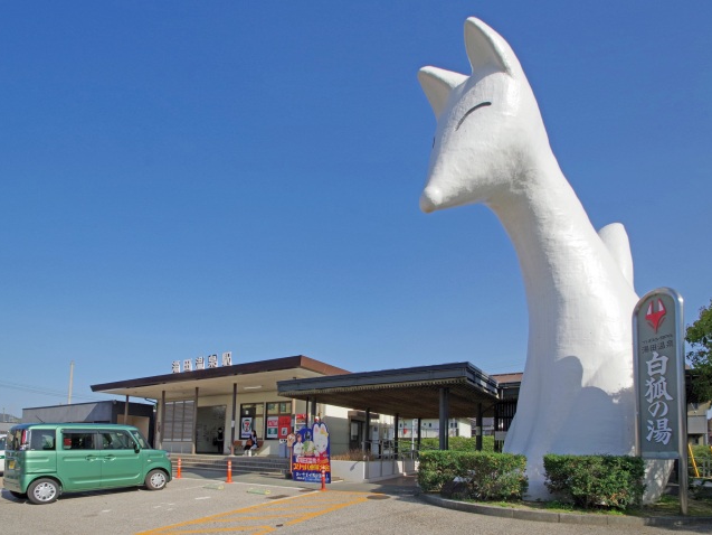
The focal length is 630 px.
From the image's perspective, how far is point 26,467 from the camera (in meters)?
13.1

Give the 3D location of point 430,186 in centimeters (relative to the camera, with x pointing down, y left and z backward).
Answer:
(-168, -155, -1299)

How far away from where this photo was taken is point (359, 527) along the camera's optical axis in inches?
405

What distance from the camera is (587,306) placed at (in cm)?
1372

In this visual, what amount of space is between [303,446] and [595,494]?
9.10 metres

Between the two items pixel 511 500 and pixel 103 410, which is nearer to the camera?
pixel 511 500

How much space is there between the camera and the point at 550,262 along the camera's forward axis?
46.3 feet

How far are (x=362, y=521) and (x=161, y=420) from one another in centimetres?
2400

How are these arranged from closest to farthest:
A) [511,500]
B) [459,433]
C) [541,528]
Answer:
[541,528] → [511,500] → [459,433]

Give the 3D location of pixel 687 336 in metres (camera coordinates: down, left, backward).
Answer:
(1.86, -8.97, -17.15)

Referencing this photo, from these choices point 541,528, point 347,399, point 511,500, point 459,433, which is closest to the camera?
point 541,528

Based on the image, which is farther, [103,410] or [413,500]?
[103,410]

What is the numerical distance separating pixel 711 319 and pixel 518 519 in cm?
872

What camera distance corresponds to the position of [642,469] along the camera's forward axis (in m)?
11.3

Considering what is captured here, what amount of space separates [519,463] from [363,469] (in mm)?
7091

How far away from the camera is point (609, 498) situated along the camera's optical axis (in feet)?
36.3

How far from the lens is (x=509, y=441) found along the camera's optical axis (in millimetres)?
14402

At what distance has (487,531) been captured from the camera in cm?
988

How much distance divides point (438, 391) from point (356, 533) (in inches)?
357

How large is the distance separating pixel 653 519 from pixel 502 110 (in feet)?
27.2

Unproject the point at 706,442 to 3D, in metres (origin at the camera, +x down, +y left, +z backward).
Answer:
(9.23, -18.50, -33.46)

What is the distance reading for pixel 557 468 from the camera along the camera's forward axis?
11.6 metres
